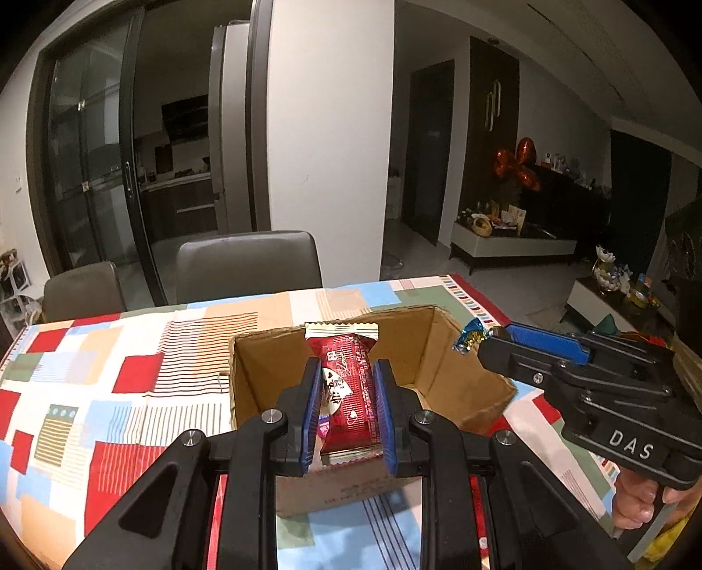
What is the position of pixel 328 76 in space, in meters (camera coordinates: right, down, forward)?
(-0.084, -0.992, 0.903)

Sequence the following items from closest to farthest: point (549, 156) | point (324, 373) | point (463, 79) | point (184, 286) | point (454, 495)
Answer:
1. point (454, 495)
2. point (324, 373)
3. point (184, 286)
4. point (463, 79)
5. point (549, 156)

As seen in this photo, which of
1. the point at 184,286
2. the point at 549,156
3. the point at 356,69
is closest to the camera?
the point at 184,286

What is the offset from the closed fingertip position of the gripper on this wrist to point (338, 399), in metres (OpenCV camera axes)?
(-0.003, 0.007, -0.026)

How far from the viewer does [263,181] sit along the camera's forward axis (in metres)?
1.12

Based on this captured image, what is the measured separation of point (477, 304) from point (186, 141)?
3.68 meters

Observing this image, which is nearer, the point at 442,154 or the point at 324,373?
the point at 324,373

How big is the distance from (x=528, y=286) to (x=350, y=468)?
104.27 inches

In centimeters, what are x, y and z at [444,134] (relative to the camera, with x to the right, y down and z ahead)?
(98.0, -166.0, 225.0)

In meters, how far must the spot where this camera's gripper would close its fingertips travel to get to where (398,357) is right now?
0.21

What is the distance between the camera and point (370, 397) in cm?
10.6

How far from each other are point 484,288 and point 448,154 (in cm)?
136.6

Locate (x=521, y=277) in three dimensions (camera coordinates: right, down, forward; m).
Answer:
(1.749, -0.210, 2.300)

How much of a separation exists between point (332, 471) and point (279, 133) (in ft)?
4.07

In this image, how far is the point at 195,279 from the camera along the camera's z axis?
23.09 inches

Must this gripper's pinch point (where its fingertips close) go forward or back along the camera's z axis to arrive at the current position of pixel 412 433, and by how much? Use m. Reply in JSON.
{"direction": "back", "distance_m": 0.057}

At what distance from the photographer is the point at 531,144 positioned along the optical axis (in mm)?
1909

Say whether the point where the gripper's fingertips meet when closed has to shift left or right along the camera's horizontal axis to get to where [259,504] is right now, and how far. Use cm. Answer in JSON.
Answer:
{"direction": "left", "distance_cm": 2.0}

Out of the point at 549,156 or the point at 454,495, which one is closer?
the point at 454,495

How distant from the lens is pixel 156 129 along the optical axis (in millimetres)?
2165

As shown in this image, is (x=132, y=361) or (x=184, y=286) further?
(x=184, y=286)

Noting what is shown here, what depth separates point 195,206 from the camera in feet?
8.94

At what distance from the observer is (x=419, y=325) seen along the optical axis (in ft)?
1.01

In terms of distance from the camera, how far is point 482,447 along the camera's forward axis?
0.07 meters

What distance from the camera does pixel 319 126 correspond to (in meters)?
1.03

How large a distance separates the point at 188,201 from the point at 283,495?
3383 millimetres

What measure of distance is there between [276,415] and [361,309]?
1.554ft
